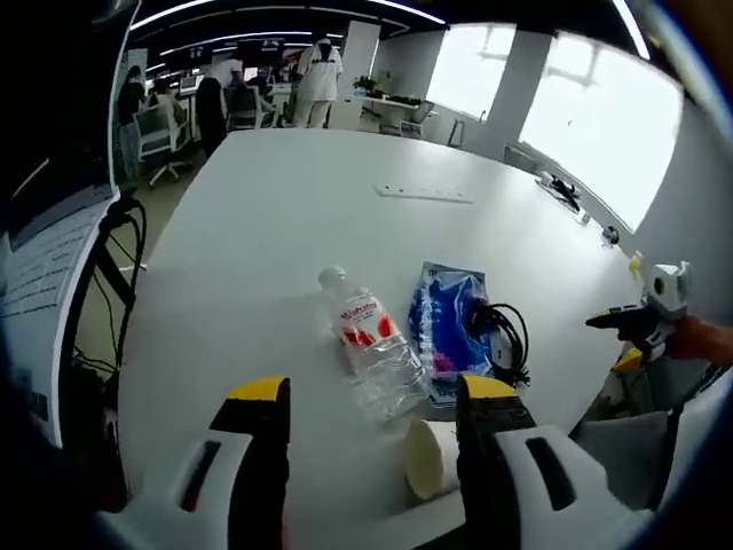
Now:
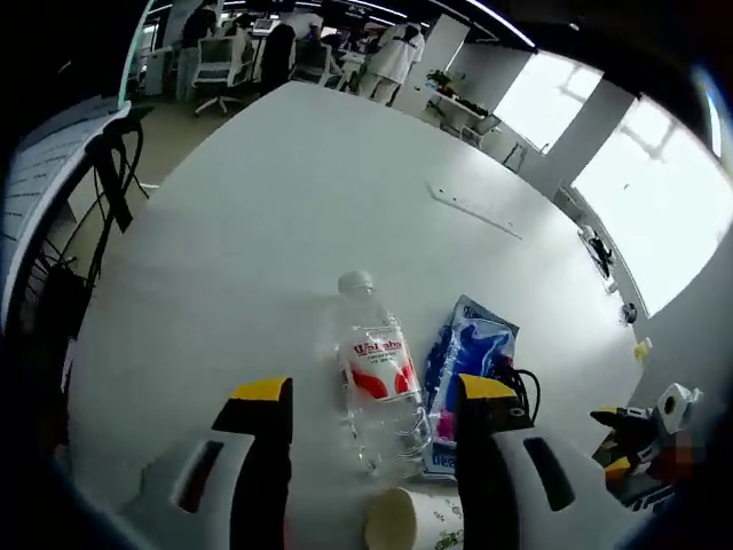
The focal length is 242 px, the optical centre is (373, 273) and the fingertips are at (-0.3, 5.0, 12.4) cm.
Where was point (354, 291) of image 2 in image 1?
[331, 281]
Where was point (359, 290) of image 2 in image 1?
[334, 279]
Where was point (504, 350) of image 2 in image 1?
[474, 293]
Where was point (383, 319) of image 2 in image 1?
[357, 292]
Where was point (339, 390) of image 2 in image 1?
[344, 358]
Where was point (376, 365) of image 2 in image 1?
[361, 322]
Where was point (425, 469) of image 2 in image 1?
[434, 401]
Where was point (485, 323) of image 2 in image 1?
[446, 275]
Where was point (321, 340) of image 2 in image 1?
[318, 327]
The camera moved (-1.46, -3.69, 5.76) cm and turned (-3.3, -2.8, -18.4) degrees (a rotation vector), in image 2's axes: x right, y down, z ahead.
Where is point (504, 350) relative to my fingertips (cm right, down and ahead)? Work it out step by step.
Same point in image 1: (474, 293)
Lens distortion: too large to triangulate
Estimated depth ≈ 24.1 cm
Right of the camera ≈ 15.2 cm
Down from the camera ≈ 8.9 cm
From the fingertips = (right, down, depth) - fingertips = (15.2, 8.9, 24.1) - (-0.3, 5.0, 12.4) = (15.5, 3.9, 11.7) cm
Is that point where the fingertips would close? no
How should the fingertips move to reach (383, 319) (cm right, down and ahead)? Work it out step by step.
Same point in image 1: (357, 292)
Lens distortion: small
Without the rotation = (357, 292) rotated by (3.3, 2.8, 18.4) degrees = (366, 274)
Disparity in y = 274 - 319 = -45 px
Pixels from centre = 274 - 273 = 1 px
Depth = (focal length * move down - pixels from centre * move ahead) / disparity = (242 * (-3.69) - 1 * 5.76) / (-45) = (-892.98 - 5.76) / (-45) = -898.74 / (-45) = 20.0 cm
Right of the camera = (x - centre x) * depth / focal length = (383 - 373) * 20.0 / 242 = 0.8 cm
Down from the camera = (y - centre y) * depth / focal length = (319 - 273) * 20.0 / 242 = 3.8 cm
From the fingertips = (right, down, depth) - fingertips = (0.8, 3.8, 20.0) - (-0.3, 5.0, 12.4) = (1.1, -1.2, 7.6) cm
Is that point where the fingertips would close? no
